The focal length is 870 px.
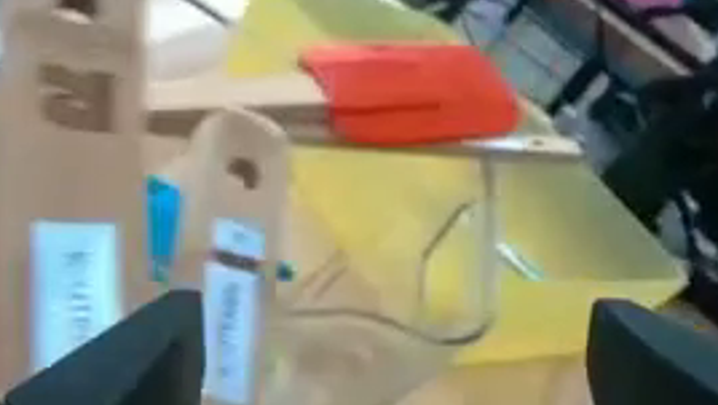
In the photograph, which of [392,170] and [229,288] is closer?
[229,288]

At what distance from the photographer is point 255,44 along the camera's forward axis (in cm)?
54.2

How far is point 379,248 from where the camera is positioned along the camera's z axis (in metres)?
0.468

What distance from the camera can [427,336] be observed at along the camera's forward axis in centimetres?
44.8

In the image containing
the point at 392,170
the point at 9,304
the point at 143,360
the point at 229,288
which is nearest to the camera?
the point at 143,360

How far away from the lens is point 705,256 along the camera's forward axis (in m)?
0.728

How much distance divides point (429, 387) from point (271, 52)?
0.748 ft

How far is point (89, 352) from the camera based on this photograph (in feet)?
0.277

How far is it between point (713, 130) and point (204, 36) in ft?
1.226

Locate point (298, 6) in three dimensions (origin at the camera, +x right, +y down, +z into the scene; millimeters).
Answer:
(-38, -121, 534)

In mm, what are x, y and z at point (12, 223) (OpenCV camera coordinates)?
(-61, 4, 150)

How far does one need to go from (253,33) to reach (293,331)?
21.9 cm

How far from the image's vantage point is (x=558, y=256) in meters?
0.576

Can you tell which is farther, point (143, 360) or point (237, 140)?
point (237, 140)

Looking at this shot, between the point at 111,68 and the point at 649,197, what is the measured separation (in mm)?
584

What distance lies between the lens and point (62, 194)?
156 millimetres

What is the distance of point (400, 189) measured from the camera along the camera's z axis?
18.09 inches

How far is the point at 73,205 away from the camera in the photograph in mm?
157

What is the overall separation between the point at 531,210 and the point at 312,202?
0.571 feet

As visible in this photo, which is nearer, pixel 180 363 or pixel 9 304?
pixel 180 363

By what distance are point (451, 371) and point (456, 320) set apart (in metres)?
0.034

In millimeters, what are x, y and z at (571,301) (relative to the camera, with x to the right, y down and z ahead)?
(108, 51, 451)

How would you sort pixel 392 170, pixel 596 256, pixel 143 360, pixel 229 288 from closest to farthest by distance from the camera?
pixel 143 360
pixel 229 288
pixel 392 170
pixel 596 256
